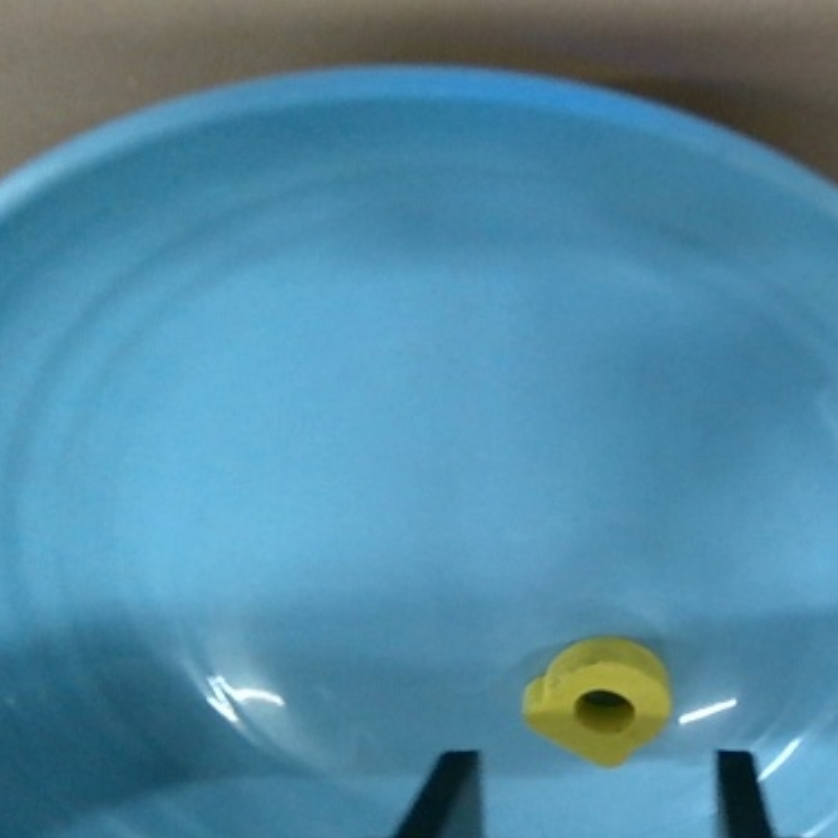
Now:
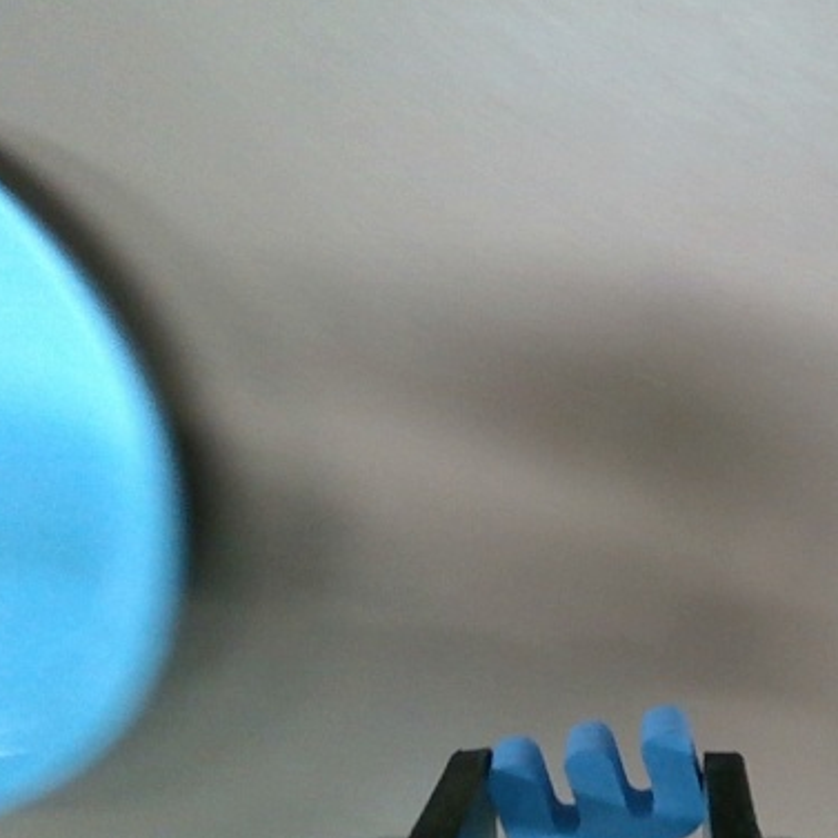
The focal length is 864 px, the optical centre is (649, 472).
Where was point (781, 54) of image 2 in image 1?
out of view
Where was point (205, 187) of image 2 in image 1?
out of view
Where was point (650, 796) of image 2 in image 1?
moved
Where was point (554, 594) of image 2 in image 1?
out of view
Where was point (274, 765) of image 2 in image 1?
out of view
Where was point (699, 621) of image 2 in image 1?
out of view
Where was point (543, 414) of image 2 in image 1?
out of view
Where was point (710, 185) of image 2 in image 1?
out of view
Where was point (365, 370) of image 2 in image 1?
out of view
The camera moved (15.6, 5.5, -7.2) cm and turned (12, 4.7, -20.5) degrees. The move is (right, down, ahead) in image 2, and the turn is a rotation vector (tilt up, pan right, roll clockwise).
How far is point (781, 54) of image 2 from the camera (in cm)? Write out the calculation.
Same point in image 1: out of view, so can't triangulate
Depth ~ 19.2 cm
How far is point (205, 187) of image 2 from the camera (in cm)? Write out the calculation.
Same point in image 1: out of view, so can't triangulate
Depth ~ 20.3 cm
